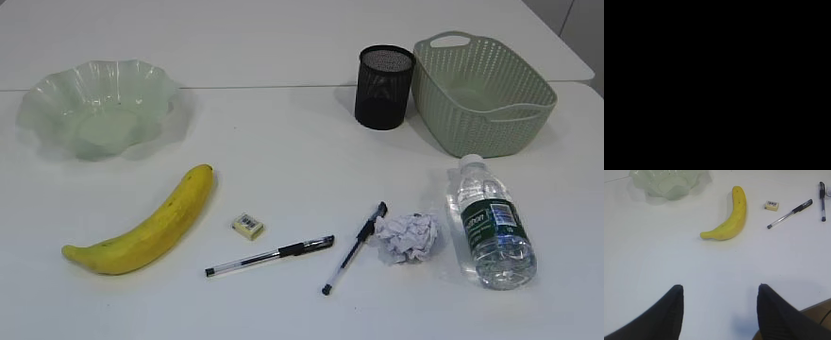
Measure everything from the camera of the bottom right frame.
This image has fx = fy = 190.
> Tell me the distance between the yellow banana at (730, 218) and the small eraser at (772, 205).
Around 13 cm
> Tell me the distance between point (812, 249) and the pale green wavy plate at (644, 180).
Around 51 cm
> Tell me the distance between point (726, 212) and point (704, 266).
Around 17 cm
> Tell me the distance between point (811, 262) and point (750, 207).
Around 20 cm
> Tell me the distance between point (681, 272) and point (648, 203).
Around 26 cm
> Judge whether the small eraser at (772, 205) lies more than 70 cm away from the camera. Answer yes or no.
No
